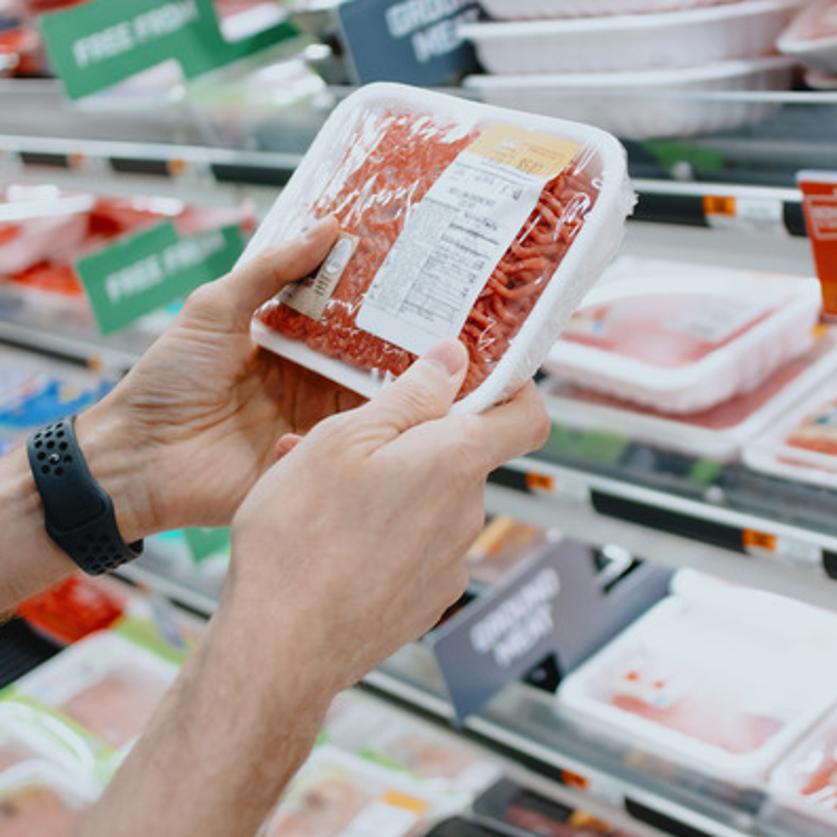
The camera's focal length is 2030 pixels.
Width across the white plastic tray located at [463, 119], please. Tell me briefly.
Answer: Something like 15.3 cm.
